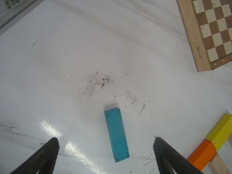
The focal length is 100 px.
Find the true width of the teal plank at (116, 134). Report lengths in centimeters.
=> roughly 3.0 centimeters
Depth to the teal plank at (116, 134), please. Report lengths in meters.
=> roughly 0.186 meters
